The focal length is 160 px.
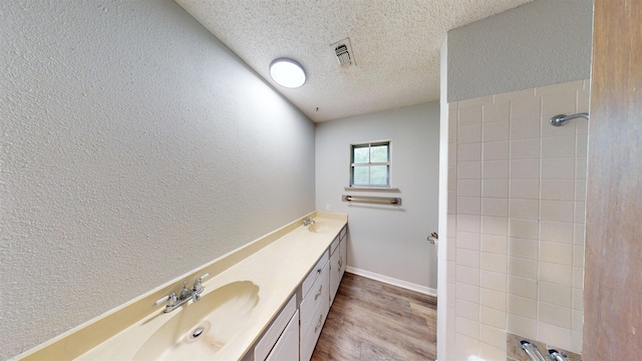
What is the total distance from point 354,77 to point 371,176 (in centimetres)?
118

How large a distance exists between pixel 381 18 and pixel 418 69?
0.61 metres

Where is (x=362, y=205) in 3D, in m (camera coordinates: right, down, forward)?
(0.54, 0.32, 2.11)

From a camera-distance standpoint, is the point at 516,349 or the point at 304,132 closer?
the point at 516,349

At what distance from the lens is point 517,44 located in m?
0.83

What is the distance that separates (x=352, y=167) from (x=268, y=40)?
159cm

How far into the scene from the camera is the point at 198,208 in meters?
0.95

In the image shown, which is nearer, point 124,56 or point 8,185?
point 8,185

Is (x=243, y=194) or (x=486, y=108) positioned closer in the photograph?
(x=486, y=108)

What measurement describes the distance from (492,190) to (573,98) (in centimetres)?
52

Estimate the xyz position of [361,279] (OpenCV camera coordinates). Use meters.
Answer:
(0.53, 1.28, 2.10)

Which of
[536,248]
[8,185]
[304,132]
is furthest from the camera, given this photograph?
[304,132]

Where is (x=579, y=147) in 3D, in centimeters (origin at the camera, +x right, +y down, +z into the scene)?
(120, -15, 75)

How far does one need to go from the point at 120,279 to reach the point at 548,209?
1.97 meters

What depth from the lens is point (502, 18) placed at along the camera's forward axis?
854mm

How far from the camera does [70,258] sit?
0.56m

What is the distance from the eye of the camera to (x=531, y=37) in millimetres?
812

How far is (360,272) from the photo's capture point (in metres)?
2.17

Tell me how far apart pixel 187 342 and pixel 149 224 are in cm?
57

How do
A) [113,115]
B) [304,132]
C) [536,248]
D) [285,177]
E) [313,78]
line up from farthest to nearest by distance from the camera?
1. [304,132]
2. [285,177]
3. [313,78]
4. [536,248]
5. [113,115]

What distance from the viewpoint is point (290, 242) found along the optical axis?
1535 millimetres

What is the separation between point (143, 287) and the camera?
0.74m

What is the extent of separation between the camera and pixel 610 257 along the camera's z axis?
0.28m
